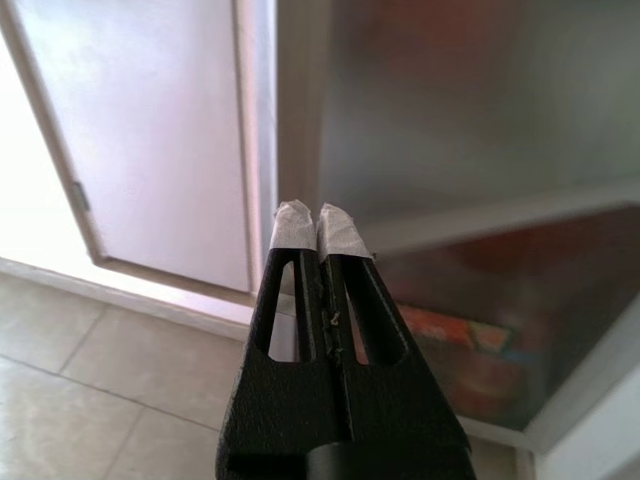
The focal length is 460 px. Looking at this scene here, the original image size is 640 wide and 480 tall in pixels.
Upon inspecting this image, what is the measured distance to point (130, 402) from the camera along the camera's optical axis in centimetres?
131.9

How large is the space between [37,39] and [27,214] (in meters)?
0.62

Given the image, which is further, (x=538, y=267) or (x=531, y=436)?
(x=531, y=436)

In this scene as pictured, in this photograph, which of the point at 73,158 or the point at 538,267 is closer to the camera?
the point at 538,267

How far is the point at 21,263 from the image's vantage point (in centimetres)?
157.1

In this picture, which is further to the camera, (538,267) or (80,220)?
(80,220)

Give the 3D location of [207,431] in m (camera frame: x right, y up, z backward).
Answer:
(-0.319, -0.540, -1.283)

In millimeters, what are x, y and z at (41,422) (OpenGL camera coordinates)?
(-796, -523, -1244)

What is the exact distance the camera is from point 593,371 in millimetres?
922

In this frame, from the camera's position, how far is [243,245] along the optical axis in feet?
4.13

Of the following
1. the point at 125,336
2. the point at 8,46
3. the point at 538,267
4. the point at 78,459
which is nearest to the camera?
the point at 538,267

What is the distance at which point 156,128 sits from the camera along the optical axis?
1056mm

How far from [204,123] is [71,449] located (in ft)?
3.12

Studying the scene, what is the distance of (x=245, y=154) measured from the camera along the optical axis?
1047 millimetres

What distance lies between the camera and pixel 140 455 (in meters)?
1.21

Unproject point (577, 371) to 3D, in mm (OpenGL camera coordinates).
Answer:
(492, -252, -937)

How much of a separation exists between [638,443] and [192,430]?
1022 millimetres

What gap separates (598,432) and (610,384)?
0.373 feet

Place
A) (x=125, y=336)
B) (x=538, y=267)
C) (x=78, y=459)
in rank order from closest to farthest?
(x=538, y=267) → (x=78, y=459) → (x=125, y=336)

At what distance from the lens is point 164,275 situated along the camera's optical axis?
4.713 feet

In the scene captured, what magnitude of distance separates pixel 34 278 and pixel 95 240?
380 mm

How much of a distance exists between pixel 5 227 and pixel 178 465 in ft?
3.17

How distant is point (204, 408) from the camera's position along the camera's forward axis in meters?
1.34
